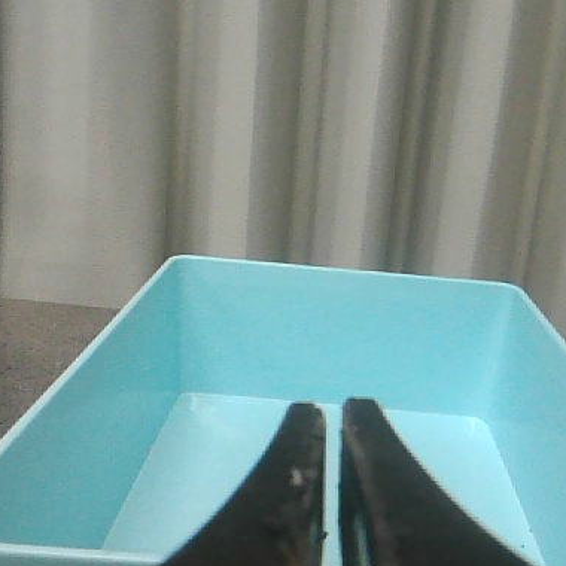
1. Should the hand be moved left or right to match up with the blue box at (149, 429)?
left
2. How much farther forward along the tool axis is the blue box at (149, 429) than the fingertips?
approximately 11.1 inches
